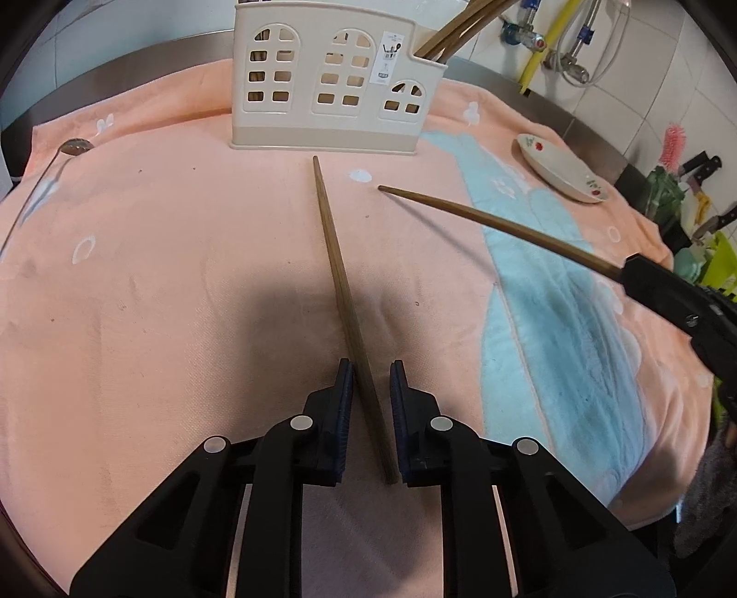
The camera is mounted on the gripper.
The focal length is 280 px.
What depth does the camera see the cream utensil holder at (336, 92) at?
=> Roughly 19.6 cm.
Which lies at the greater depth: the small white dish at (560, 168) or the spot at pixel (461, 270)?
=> The small white dish at (560, 168).
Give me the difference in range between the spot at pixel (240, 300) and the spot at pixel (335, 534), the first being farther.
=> Roughly 5.1 cm.
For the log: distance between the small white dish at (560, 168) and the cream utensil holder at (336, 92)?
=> Roughly 42.4 cm.
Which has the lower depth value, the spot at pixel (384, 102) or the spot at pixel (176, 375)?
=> The spot at pixel (176, 375).
